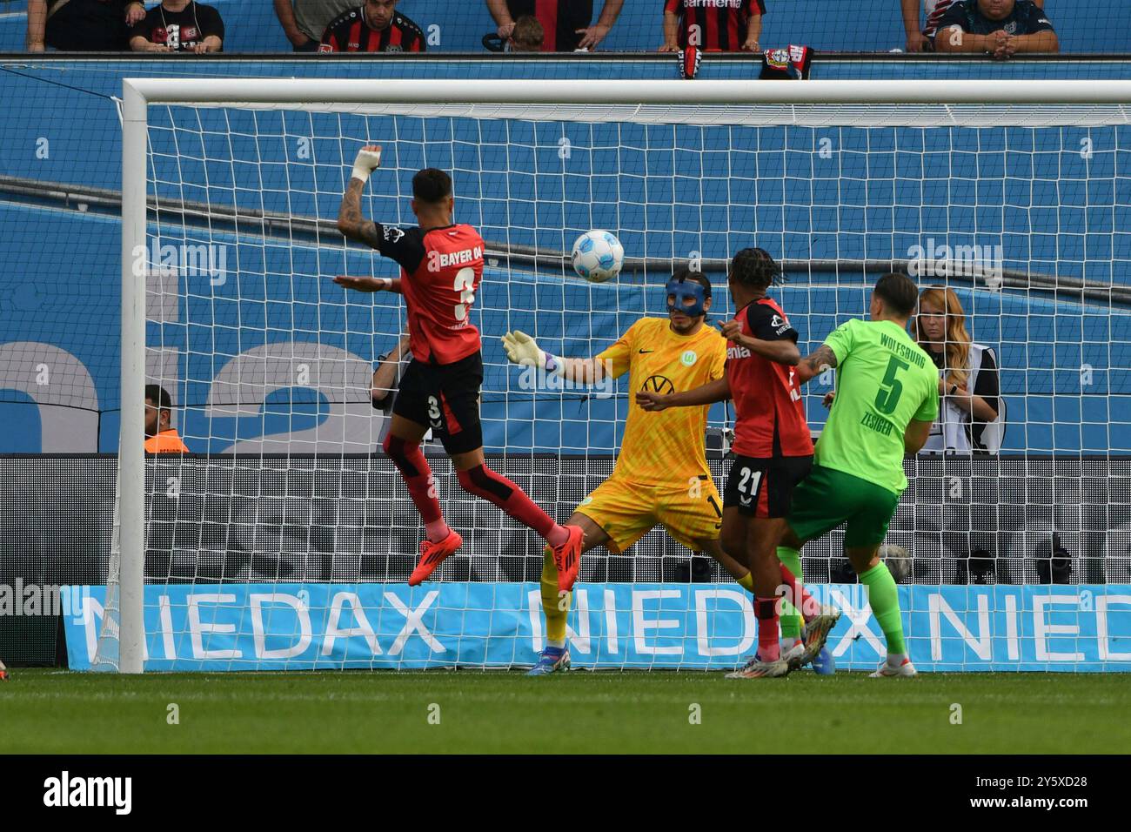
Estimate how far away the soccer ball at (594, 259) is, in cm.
871.1
